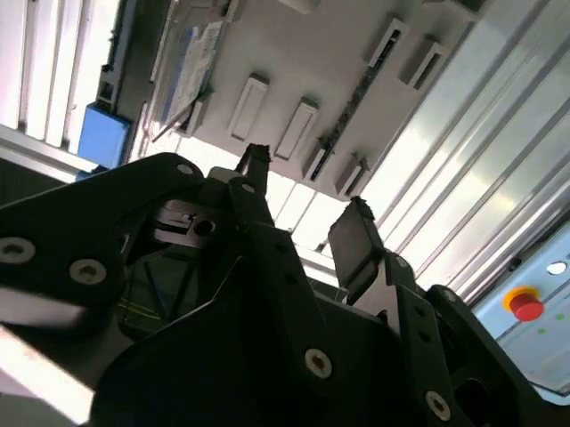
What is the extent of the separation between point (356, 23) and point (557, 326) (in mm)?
404

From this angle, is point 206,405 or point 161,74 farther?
point 161,74

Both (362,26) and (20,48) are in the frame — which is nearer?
(362,26)

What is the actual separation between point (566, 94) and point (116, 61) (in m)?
0.353

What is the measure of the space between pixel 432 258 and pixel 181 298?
1061mm

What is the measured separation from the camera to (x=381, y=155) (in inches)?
13.18

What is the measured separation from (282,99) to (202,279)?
0.749 ft

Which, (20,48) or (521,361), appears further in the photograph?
(521,361)

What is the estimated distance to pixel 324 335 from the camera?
69 mm

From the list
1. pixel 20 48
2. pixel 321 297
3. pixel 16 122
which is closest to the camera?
pixel 321 297

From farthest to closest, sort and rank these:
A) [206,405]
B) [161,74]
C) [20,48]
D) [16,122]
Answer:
[16,122], [20,48], [161,74], [206,405]

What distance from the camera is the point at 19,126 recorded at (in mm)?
331

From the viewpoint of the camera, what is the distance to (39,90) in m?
0.312

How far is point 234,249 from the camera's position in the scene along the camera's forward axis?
9.5 cm

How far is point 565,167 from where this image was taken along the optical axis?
1.101ft

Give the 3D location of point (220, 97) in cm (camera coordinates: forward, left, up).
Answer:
(30.2, 5.4, 9.8)

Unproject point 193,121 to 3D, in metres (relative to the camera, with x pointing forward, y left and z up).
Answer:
(0.277, 0.070, 0.071)

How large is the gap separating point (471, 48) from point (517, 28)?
35mm

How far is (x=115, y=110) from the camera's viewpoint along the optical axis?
0.534 ft

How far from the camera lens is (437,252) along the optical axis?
392 mm

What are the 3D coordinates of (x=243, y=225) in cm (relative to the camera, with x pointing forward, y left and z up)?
(9.3, 1.0, -0.4)

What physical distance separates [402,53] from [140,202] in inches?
10.45

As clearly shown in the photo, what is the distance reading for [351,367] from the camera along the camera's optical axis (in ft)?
0.246
